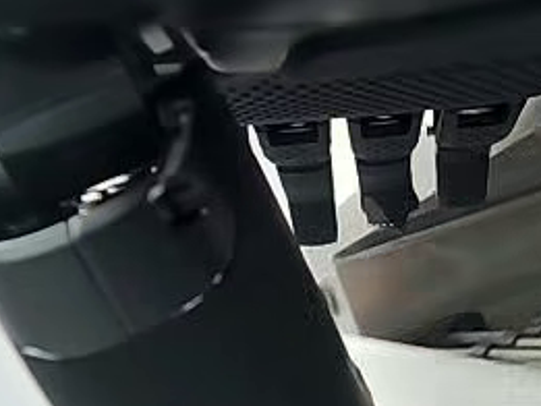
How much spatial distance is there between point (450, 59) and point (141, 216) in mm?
34

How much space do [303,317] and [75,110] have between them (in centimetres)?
3.0

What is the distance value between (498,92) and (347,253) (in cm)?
28.2

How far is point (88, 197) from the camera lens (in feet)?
0.20

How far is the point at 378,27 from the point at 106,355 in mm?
39

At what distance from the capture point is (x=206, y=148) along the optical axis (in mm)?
62

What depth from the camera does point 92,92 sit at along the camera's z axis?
2.32 inches

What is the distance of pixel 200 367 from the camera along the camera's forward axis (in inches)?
2.39

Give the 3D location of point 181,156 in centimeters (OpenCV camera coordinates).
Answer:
(-0.8, -0.4, 6.0)

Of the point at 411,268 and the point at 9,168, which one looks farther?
the point at 411,268

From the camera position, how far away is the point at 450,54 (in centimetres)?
6.2

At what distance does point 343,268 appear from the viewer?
370 millimetres

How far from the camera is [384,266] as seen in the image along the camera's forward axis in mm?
368

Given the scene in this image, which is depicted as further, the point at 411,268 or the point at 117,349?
the point at 411,268

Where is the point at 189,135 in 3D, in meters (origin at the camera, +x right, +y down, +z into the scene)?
(-0.008, -0.006, 0.062)

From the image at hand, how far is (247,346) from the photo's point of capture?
6.2 cm

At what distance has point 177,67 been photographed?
0.06 meters

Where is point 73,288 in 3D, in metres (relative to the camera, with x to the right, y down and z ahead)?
(-0.018, 0.008, 0.057)
